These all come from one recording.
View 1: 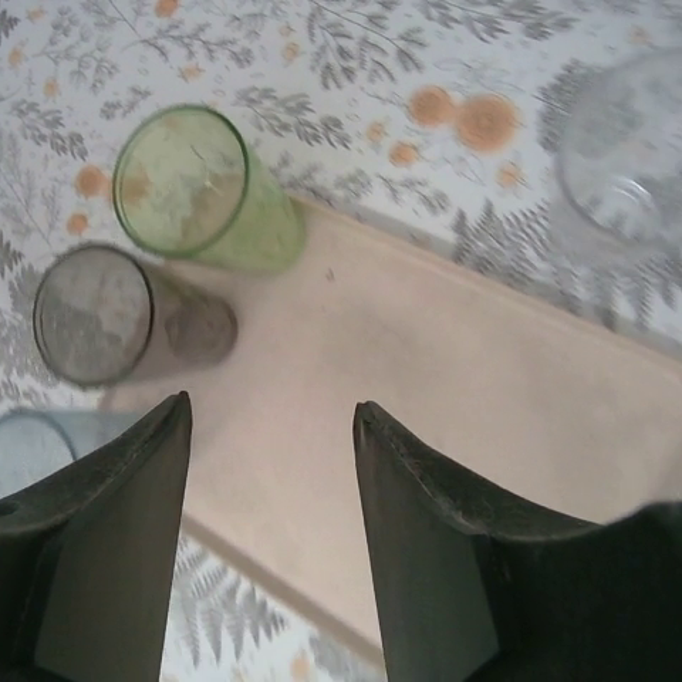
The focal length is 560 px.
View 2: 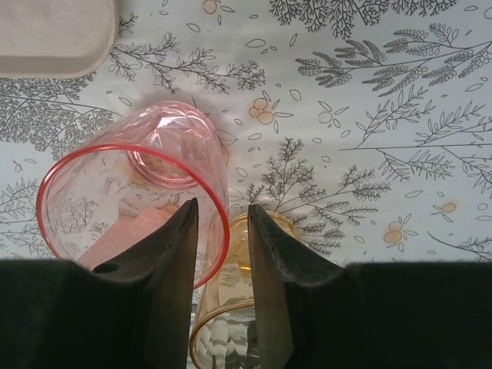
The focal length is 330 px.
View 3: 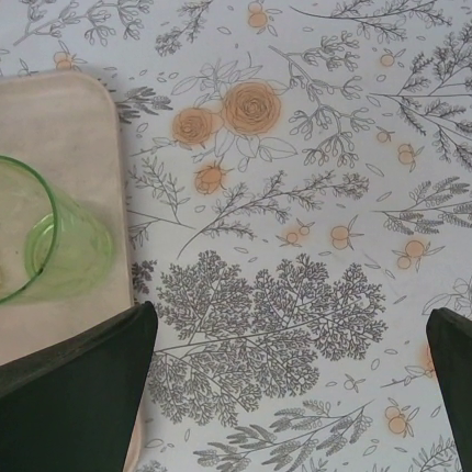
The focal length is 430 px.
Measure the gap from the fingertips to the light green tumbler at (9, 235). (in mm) 225 mm away.
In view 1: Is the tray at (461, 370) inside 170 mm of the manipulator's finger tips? No
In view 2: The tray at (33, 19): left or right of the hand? Confirmed: left.
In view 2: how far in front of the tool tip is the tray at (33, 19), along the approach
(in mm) 99 mm along the approach axis.
